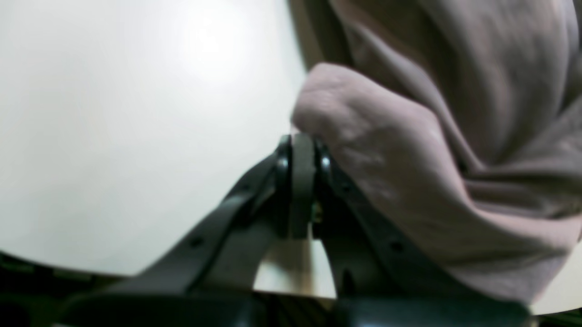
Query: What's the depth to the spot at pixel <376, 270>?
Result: 6.2 cm
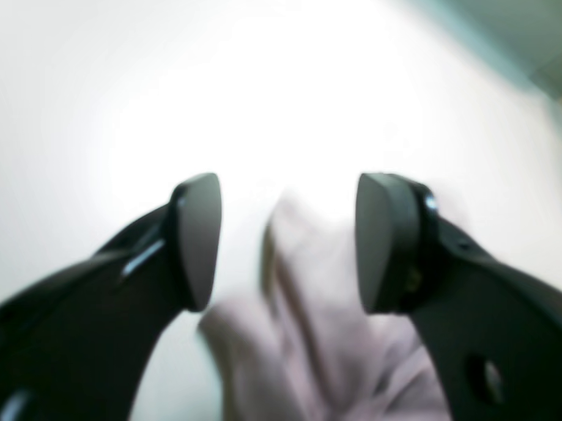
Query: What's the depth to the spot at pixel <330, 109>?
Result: 30.2 cm
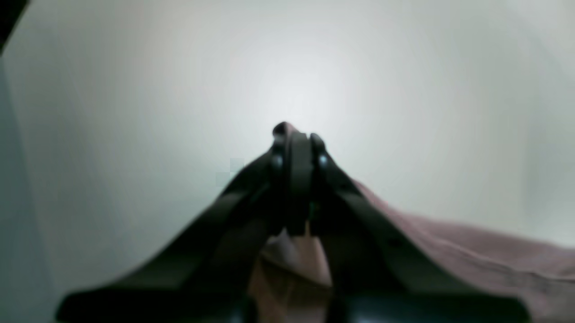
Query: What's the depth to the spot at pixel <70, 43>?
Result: 19.4 cm
